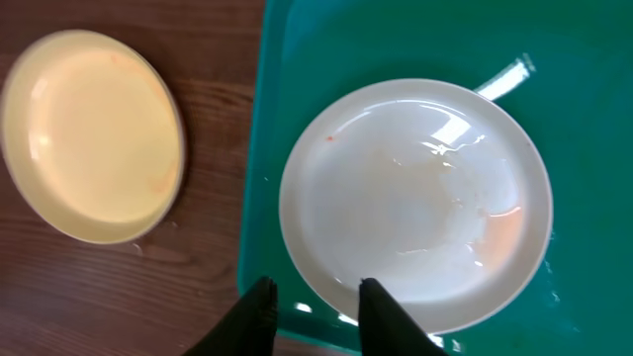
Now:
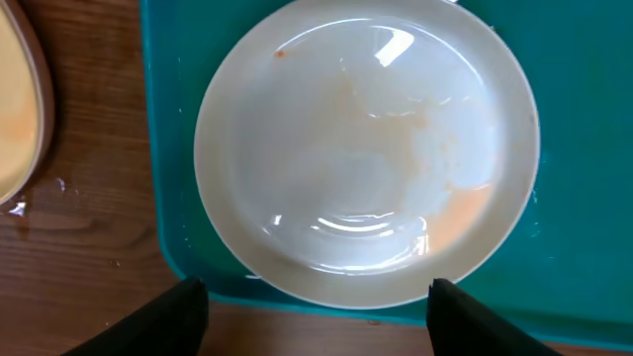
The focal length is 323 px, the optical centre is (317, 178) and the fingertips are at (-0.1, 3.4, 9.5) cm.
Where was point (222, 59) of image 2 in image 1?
[296, 140]
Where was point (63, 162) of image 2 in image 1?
[181, 210]
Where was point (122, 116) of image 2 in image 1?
[226, 181]
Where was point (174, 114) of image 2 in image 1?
[261, 181]
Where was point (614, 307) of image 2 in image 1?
out of view
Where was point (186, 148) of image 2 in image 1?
[268, 207]
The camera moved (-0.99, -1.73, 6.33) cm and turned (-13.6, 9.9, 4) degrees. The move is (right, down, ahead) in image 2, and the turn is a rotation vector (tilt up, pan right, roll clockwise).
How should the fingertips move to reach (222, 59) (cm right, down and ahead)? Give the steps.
Same point in image 1: (296, 140)
Lens distortion: small
Corrected for the turn = (296, 140) rotated by (13.6, -9.9, -4) degrees = (230, 60)
Disparity in x = 230 - 222 = 8 px, too small to triangulate
Depth: about 17.9 cm
Right of the camera = (x - centre x) * depth / focal length = (222 - 317) * 17.9 / 323 = -5.3 cm
Down from the camera = (y - centre y) * depth / focal length = (59 - 178) * 17.9 / 323 = -6.6 cm
Offset = (right, down, depth) - fingertips = (-5.3, -6.6, 17.9) - (-0.1, 3.4, 9.5) = (-5.2, -10.0, 8.4) cm
Between the fingers? no
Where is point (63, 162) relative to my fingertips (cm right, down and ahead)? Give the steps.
Same point in image 1: (181, 210)
Lens distortion: small
Corrected for the turn = (181, 210) rotated by (13.6, -9.9, -4) degrees = (109, 145)
Disparity in x = 109 - 63 = 46 px
Pixels from centre = 109 - 317 = -208 px
Depth = (focal length * move right - pixels from centre * move ahead) / disparity = (323 * (-0.99) - (-208) * 6.33) / 46 = (-319.77 - (-1316.64)) / 46 = 996.87 / 46 = 21.7 cm
Right of the camera: about -17.3 cm
Down from the camera: about -1.1 cm
Offset = (right, down, depth) - fingertips = (-17.3, -1.1, 21.7) - (-0.1, 3.4, 9.5) = (-17.2, -4.5, 12.2) cm
Between the fingers? no
